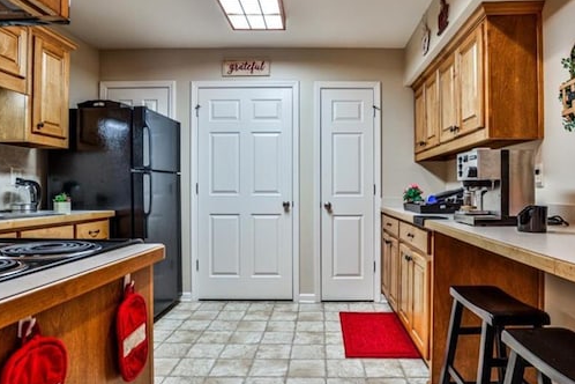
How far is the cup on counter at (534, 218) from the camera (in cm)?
161.1
